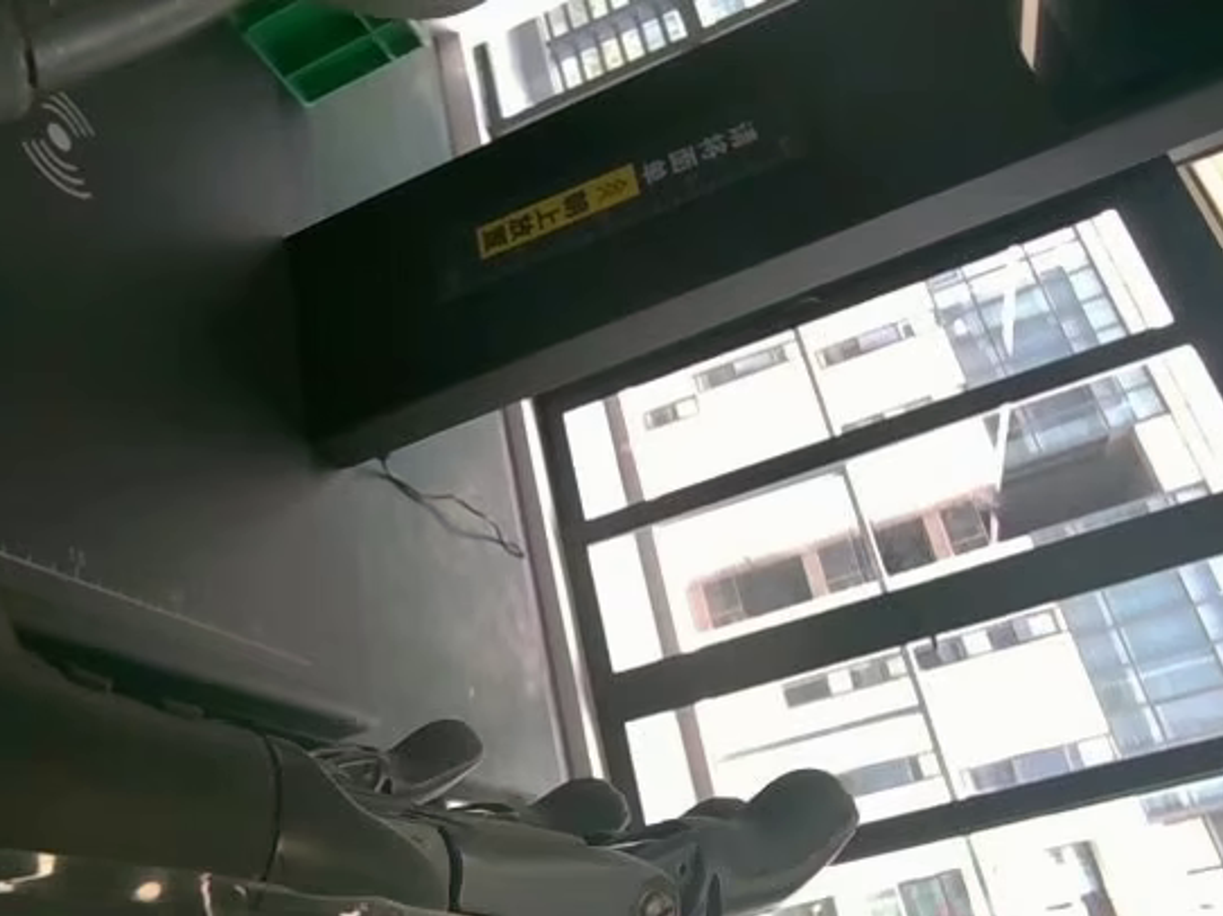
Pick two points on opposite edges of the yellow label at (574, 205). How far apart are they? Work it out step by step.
Physical size ≈ 9.2 cm
Opposite edges: (478, 246), (636, 179)
Size in the image = sqrt((636 - 478)^2 + (246 - 179)^2) = 172 px
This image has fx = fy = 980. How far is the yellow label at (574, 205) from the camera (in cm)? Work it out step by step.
Depth = focal length * physical size / size in the image = 980 * 9.2 / 172 = 52.4 cm
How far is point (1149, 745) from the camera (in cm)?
267.4
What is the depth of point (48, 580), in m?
0.33
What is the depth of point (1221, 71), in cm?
41.6
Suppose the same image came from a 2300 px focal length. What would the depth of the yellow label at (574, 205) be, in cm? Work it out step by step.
Depth = focal length * physical size / size in the image = 2300 * 9.2 / 172 = 123.0 cm
